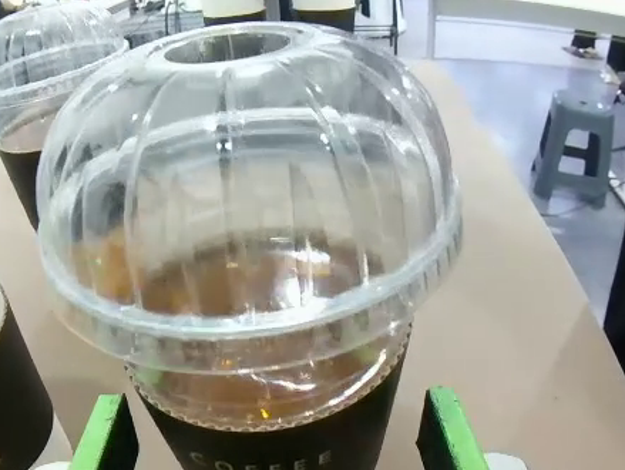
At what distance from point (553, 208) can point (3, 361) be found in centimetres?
221.1

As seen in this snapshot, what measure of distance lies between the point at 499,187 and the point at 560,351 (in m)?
0.180

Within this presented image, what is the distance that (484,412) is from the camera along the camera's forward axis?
22.6cm

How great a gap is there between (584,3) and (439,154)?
1864mm

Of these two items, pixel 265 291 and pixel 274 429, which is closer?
pixel 265 291

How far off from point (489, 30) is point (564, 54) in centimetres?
76.2

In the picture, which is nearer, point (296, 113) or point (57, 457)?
point (296, 113)

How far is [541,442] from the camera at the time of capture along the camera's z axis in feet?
0.684

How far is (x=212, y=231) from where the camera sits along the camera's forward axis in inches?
3.03

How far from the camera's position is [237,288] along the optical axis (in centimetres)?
7.7

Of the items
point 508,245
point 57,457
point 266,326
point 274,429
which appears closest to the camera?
point 266,326

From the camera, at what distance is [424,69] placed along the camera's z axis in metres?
0.674

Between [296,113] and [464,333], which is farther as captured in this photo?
[464,333]

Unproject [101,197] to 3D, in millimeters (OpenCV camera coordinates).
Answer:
(-35, -6, 80)

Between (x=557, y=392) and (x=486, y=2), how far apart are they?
5.048 ft

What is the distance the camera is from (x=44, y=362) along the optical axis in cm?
26.1

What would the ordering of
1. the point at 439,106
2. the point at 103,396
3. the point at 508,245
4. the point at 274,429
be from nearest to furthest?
1. the point at 274,429
2. the point at 103,396
3. the point at 508,245
4. the point at 439,106

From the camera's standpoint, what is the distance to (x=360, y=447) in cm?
12.2

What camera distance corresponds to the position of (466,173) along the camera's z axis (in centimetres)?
42.2

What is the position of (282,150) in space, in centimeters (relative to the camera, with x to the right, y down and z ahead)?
(-0.4, -1.3, 7.7)

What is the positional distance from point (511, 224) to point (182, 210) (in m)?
0.325

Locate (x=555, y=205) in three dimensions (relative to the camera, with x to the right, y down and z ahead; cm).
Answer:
(105.7, -13.4, 206.6)

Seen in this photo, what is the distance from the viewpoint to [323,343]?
7.8 cm
